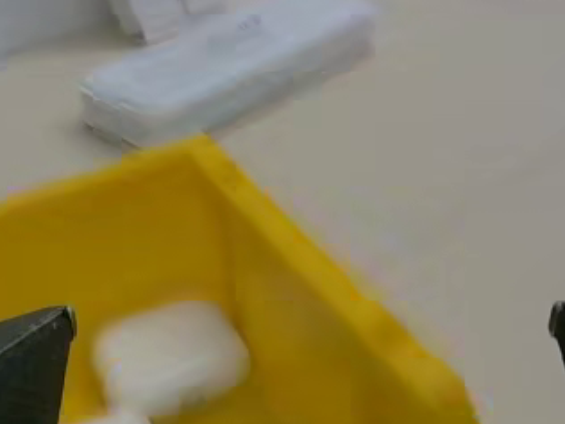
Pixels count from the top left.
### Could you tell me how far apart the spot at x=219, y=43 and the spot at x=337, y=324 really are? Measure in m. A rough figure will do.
They're about 0.37 m apart.

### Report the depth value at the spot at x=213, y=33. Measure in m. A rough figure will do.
It's about 0.53 m away.

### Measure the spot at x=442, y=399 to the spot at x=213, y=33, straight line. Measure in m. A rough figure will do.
roughly 0.43 m

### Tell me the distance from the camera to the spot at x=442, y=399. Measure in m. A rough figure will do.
I'd estimate 0.15 m.

